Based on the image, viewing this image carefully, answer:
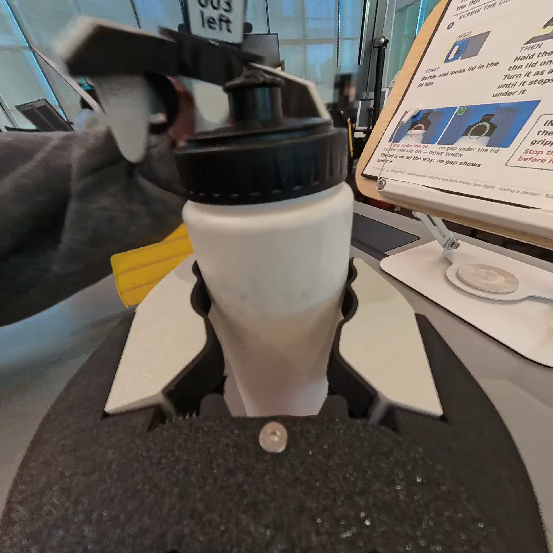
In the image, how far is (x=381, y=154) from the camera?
0.296 meters

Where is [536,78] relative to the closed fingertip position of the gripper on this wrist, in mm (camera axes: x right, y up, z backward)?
(210, 149, -44)

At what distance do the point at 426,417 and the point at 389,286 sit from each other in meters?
0.055

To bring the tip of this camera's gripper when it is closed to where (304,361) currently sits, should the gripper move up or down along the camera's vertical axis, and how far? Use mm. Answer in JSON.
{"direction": "down", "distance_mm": 52}

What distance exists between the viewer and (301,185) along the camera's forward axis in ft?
0.226

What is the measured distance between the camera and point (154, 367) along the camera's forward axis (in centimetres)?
6.7

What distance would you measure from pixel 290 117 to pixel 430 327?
0.123 m

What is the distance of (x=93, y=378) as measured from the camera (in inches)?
2.51

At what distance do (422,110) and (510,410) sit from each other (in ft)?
1.001

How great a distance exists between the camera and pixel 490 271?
1.020 ft

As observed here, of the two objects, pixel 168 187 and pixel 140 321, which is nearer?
pixel 140 321

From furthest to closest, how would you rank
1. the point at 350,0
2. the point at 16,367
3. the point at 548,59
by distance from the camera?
1. the point at 350,0
2. the point at 16,367
3. the point at 548,59

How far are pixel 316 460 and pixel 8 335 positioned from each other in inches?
18.91

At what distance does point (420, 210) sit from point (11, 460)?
443mm

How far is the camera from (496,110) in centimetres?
20.5

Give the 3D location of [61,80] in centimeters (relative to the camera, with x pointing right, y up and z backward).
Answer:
(-331.5, 302.6, -358.2)

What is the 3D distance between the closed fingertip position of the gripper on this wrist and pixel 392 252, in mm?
328

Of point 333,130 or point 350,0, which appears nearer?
point 333,130

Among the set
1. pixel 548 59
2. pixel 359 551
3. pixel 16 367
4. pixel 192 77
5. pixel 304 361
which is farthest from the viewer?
pixel 16 367

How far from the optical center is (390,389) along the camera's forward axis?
0.204 ft

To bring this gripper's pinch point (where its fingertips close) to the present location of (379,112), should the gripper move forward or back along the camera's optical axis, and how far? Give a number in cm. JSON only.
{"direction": "forward", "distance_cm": 74.3}

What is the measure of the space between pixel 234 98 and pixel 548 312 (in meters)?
0.370

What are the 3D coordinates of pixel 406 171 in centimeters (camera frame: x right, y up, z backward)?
(14.8, 12.0, -26.4)

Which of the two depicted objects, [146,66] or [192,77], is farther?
[192,77]

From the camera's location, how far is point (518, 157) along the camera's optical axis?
0.616 feet

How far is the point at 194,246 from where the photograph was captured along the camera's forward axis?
0.091 meters

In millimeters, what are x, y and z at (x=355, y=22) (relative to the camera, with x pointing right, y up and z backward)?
(1548, 4983, -4559)
